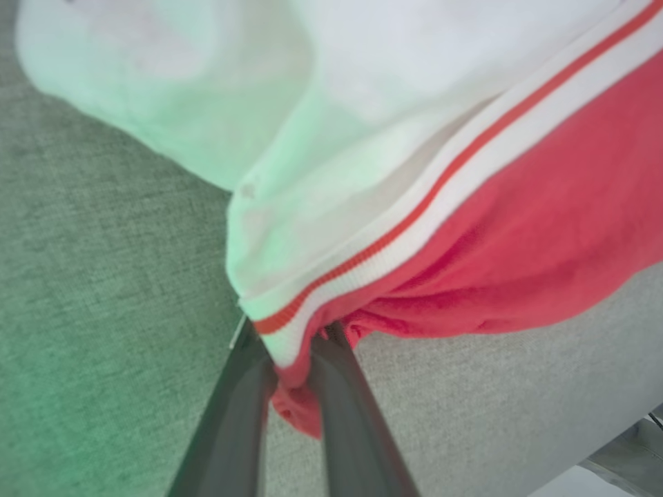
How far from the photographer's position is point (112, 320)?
72mm

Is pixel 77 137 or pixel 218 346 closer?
pixel 77 137

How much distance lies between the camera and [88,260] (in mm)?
67

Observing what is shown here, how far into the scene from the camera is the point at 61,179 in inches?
2.42

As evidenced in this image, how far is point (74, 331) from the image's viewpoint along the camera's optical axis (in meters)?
0.070

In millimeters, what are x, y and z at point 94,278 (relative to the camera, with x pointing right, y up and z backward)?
(-52, -7, -68)

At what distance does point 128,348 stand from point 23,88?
5.9cm

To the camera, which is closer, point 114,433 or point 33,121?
point 33,121

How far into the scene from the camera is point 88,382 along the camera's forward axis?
7.4 cm

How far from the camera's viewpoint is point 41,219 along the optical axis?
0.062 m

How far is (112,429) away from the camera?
7.9 cm

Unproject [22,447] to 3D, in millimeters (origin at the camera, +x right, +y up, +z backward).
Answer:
(-74, -49, -72)

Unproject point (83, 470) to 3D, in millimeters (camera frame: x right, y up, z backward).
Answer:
(-64, -58, -79)

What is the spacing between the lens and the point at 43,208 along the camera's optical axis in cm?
6.1

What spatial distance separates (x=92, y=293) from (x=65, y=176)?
2.6 cm

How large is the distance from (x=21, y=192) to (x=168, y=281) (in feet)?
0.113

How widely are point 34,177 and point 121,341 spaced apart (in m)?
0.040

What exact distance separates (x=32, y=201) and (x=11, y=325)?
28 millimetres

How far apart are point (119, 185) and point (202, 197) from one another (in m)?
0.017

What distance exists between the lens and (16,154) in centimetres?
5.8
